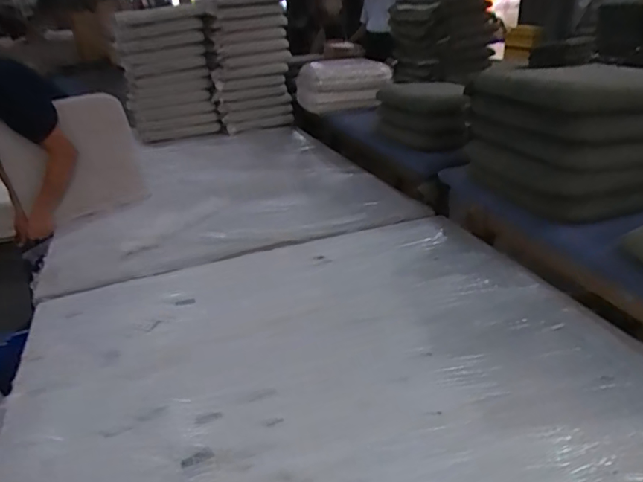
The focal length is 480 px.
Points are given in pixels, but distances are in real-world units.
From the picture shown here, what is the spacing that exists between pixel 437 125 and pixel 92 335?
111.3 centimetres

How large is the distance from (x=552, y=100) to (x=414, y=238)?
511 mm

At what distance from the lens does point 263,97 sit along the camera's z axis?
8.756 feet

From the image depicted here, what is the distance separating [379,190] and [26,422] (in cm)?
125.2

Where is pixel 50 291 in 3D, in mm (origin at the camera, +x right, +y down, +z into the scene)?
(-738, 137, 1324)

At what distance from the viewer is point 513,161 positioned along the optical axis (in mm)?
1374

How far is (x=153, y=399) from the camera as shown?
895mm

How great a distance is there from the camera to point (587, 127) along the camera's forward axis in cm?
114.1

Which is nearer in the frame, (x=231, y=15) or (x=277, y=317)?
(x=277, y=317)

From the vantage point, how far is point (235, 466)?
76.7cm

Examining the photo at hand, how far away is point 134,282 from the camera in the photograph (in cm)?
131.2

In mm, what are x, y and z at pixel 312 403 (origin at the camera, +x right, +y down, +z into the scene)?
(-15, 298, 889)

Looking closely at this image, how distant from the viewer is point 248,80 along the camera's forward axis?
256.5 cm

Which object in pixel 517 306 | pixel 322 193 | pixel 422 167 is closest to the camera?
pixel 517 306

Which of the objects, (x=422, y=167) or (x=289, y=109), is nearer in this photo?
(x=422, y=167)

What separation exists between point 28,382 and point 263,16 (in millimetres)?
1886

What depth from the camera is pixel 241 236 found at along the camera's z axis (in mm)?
1489

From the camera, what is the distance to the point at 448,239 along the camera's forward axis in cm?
140.6

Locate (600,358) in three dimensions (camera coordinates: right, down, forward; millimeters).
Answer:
(539, 226, 932)

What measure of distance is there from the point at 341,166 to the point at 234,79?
0.848 meters

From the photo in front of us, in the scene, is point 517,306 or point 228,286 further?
point 228,286

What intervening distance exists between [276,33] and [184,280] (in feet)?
5.179

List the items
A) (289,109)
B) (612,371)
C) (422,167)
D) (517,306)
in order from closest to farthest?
1. (612,371)
2. (517,306)
3. (422,167)
4. (289,109)
